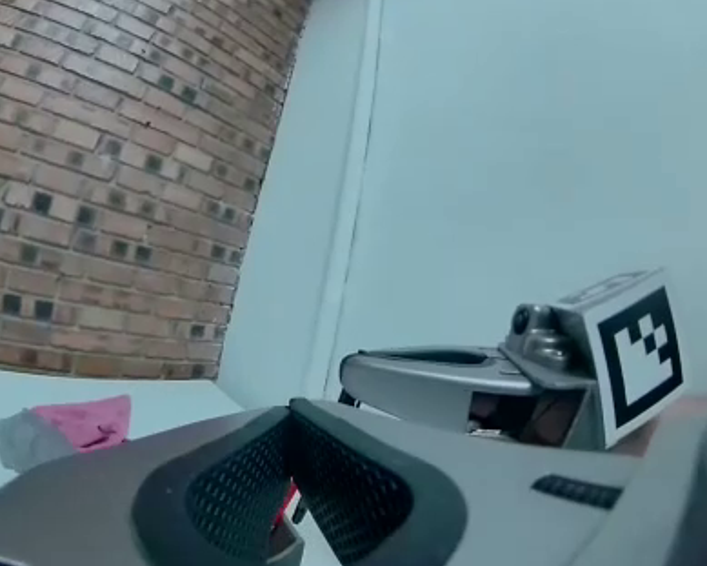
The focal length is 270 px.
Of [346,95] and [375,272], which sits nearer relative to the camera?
[375,272]

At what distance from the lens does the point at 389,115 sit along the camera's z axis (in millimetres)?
572

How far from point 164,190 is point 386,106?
0.591 m

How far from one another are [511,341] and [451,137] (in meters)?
0.450

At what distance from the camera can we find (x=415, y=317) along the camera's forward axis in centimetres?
47.1

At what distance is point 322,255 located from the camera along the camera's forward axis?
0.604m

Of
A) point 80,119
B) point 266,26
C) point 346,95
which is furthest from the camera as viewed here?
point 266,26

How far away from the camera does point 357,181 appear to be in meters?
0.572

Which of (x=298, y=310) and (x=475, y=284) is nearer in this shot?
(x=475, y=284)

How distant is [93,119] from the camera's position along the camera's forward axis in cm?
39.6

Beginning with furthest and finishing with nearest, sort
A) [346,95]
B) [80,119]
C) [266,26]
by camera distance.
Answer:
1. [266,26]
2. [346,95]
3. [80,119]

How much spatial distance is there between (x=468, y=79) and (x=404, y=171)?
0.239m

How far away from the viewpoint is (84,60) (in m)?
0.336

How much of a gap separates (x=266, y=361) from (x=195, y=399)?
7.82 inches

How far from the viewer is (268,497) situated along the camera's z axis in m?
0.084

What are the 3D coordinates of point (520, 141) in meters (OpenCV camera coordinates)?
(0.290, -0.230, 0.417)

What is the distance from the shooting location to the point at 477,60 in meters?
0.470

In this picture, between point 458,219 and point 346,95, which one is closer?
point 458,219

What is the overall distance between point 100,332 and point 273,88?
94.0cm

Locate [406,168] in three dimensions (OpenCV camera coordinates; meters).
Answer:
(0.110, -0.225, 0.531)

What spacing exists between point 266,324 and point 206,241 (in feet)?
0.979

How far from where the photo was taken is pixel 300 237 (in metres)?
0.658

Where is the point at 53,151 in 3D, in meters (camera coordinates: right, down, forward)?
(-0.640, -0.297, 0.338)
